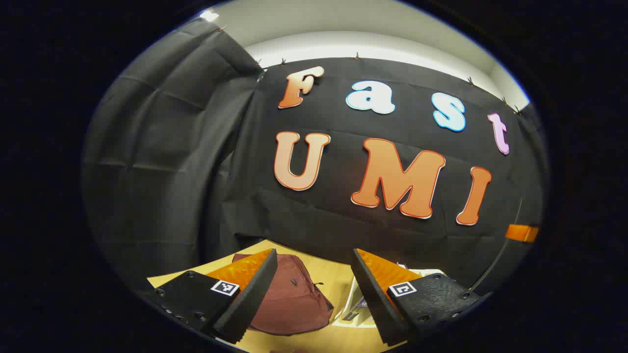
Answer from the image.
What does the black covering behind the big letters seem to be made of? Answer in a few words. Black fabric or similar sheeting
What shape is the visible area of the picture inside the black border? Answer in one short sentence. The visible area is roughly round, like a fisheye view.
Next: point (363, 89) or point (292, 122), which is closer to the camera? Point (363, 89).
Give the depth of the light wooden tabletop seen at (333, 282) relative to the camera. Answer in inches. 20.8 in, roughly.
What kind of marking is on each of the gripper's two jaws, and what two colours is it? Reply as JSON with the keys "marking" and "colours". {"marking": "square fiducial marker", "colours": ["black", "white"]}
